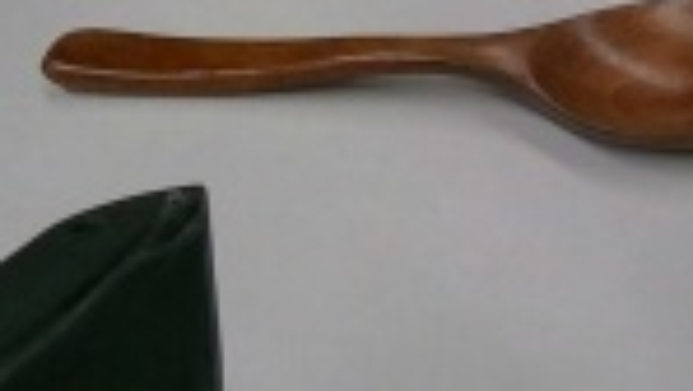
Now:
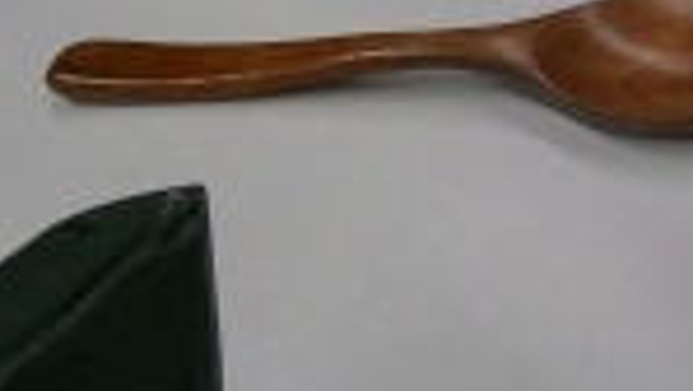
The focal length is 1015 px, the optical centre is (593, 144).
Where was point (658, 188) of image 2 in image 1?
[647, 201]
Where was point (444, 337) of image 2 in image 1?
[436, 341]
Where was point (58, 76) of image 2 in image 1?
[53, 64]
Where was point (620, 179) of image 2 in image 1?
[611, 190]
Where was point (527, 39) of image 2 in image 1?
[523, 49]
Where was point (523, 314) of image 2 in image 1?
[513, 320]
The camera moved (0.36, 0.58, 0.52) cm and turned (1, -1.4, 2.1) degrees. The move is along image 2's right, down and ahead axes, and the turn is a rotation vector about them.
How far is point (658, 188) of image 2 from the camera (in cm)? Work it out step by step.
Match in image 1: (647, 201)
Lens distortion: small
Without the rotation = (647, 201) rotated by (-1, 1.4, -2.1) degrees = (674, 216)
Parallax in y = 216 − 188 = 28 px
Pixels from centre = 216 − 144 = 72 px
Depth = (focal length × move down − pixels from centre × move ahead) ÷ parallax = (1015 × 0.58 − 72 × 0.52) ÷ 28 = (588.7 − 37.44) ÷ 28 = 551.26 ÷ 28 = 19.7 cm
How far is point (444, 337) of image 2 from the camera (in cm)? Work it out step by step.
Match in image 1: (436, 341)
Lens distortion: small
Without the rotation = (436, 341) rotated by (-1, 1.4, -2.1) degrees = (468, 364)
Parallax in y = 364 − 337 = 27 px
Pixels from centre = 364 − 144 = 220 px
Depth = (focal length × move down − pixels from centre × move ahead) ÷ parallax = (1015 × 0.58 − 220 × 0.52) ÷ 27 = (588.7 − 114.4) ÷ 27 = 474.3 ÷ 27 = 17.6 cm
